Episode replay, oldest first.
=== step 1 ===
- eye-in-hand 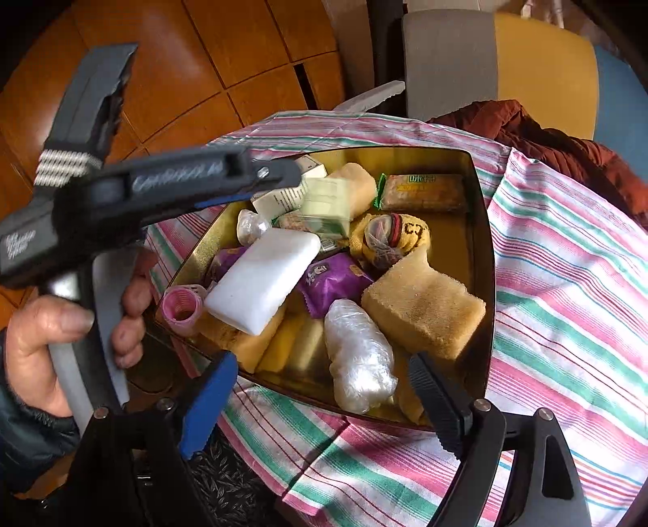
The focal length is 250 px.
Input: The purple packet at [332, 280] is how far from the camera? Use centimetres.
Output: Roughly 18.8 centimeters
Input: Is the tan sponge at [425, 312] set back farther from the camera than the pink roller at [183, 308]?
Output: No
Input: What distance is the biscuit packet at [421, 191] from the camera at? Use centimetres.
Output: Roughly 24.5 centimeters
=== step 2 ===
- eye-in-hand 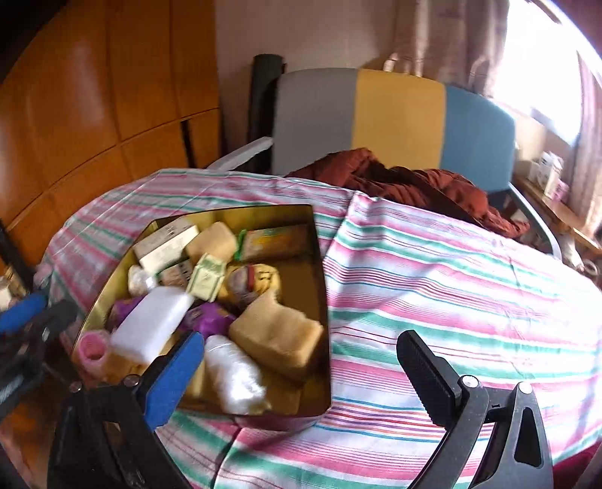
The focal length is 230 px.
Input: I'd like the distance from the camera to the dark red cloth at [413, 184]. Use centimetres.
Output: Roughly 52.3 centimeters
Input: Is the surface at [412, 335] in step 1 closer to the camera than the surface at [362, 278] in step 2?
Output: Yes
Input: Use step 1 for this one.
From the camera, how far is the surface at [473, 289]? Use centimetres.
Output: Roughly 18.4 centimeters
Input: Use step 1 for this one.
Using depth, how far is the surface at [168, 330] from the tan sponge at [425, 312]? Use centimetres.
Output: Roughly 20.9 centimeters
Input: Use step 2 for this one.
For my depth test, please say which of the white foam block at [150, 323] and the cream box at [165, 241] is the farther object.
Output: The cream box
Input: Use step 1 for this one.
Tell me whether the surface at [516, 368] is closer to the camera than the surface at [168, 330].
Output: Yes
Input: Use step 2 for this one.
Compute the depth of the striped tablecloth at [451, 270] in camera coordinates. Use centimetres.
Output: Roughly 30.1 centimeters
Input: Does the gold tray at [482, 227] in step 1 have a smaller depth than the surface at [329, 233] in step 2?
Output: Yes
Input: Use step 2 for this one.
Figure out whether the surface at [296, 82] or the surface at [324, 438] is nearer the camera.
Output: The surface at [324, 438]
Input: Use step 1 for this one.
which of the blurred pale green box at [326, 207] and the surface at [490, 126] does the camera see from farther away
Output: The surface at [490, 126]
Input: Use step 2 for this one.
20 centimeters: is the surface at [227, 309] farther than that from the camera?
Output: Yes
